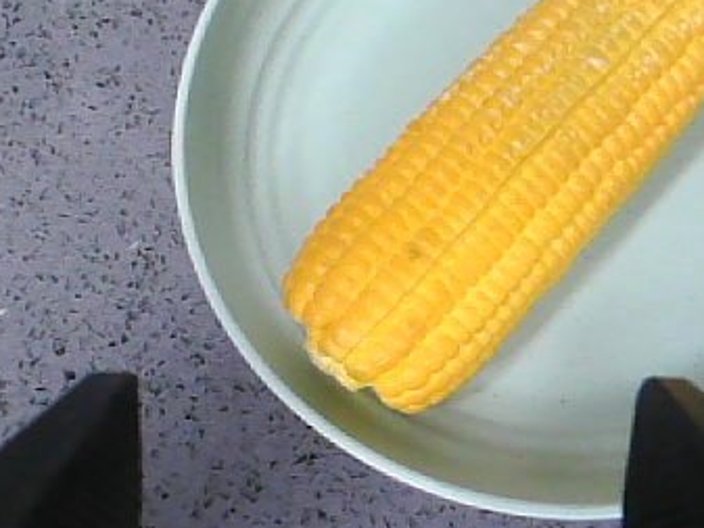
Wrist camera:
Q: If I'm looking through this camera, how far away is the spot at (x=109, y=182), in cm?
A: 29 centimetres
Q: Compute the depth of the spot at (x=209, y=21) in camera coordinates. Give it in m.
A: 0.27 metres
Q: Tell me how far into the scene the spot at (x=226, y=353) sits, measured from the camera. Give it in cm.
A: 27 centimetres
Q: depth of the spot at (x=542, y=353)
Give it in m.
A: 0.25 metres
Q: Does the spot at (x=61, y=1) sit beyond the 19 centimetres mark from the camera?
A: yes
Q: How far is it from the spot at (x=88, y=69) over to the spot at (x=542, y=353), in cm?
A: 15 centimetres
